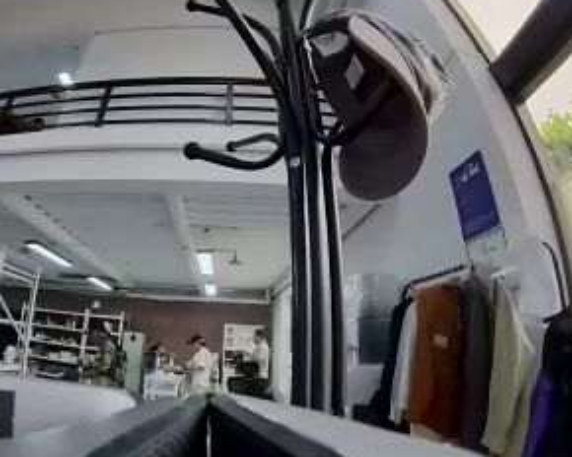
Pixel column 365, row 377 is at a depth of 196 cm.
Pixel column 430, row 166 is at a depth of 214 cm.
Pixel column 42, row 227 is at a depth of 311 cm.
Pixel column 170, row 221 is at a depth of 361 cm.
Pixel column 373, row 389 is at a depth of 190 cm.
